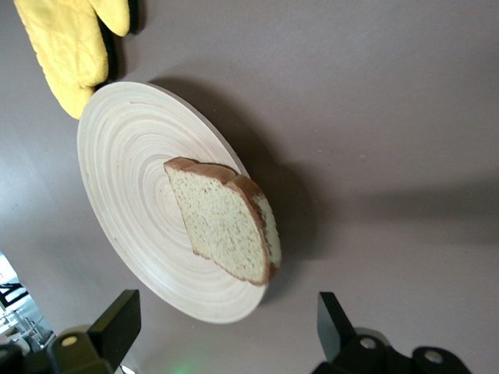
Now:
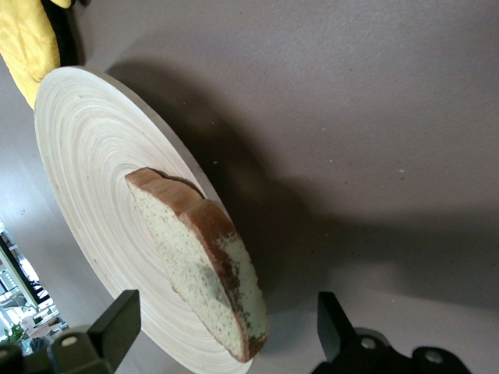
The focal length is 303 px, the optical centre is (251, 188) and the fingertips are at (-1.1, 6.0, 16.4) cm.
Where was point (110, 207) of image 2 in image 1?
[135, 192]
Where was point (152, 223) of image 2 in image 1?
[187, 197]
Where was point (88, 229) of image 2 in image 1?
[111, 211]
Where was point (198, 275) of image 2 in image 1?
[233, 226]
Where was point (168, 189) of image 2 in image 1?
[210, 169]
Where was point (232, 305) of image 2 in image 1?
[262, 238]
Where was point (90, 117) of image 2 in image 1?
[134, 118]
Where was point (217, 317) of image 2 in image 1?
[244, 256]
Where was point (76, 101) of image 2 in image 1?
[125, 106]
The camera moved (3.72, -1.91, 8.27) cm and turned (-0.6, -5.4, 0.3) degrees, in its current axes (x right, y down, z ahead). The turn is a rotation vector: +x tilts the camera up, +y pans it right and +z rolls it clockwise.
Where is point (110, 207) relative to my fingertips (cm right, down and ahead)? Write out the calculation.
In image 1: (135, 192)
Lens distortion: small
With the camera's turn undone = (135, 192) rotated by (0.6, 5.4, -0.3) degrees = (167, 189)
Disparity in x = 167 − 110 = 57 px
Pixels from centre = 167 − 251 = -84 px
Depth = (focal length × move right − pixels from centre × move ahead) / disparity = (303 × 3.72 − (-84) × 8.27) / 57 = (1127.16 − (-694.68)) / 57 = 1821.84 / 57 = 32.0 cm
Right of the camera ≈ -15.0 cm
Down from the camera ≈ 2.1 cm
Offset = (right, down, depth) − fingertips = (-15.0, 2.1, 32.0) − (-1.1, 6.0, 16.4) = (-13.9, -3.9, 15.6) cm
Is that point where the fingertips would close? no
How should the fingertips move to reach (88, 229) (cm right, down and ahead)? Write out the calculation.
In image 1: (111, 211)
Lens distortion: small
With the camera's turn undone = (111, 211) rotated by (0.6, 5.4, -0.3) degrees = (144, 208)
Disparity in x = 144 − 88 = 56 px
Pixels from centre = 144 − 251 = -107 px
Depth = (focal length × move right − pixels from centre × move ahead) / disparity = (303 × 3.72 − (-107) × 8.27) / 56 = (1127.16 − (-884.89)) / 56 = 2012.05 / 56 = 35.9 cm
Right of the camera ≈ -19.5 cm
Down from the camera ≈ 5.0 cm
Offset = (right, down, depth) − fingertips = (-19.5, 5.0, 35.9) − (-1.1, 6.0, 16.4) = (-18.4, -1.0, 19.5) cm
Is that point where the fingertips would close? no
